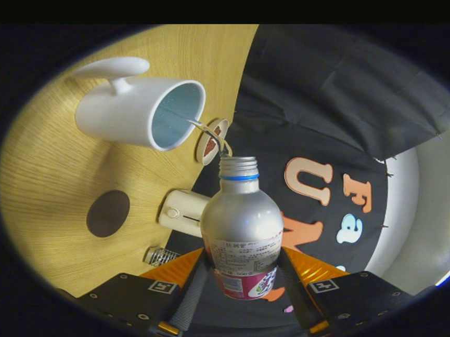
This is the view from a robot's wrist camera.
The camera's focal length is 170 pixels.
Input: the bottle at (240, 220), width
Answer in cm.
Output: 5.8 centimeters
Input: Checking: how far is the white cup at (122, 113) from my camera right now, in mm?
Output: 93 millimeters
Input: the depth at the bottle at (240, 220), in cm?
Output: 10.4 centimeters
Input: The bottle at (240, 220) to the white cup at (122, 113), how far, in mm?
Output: 125 millimeters
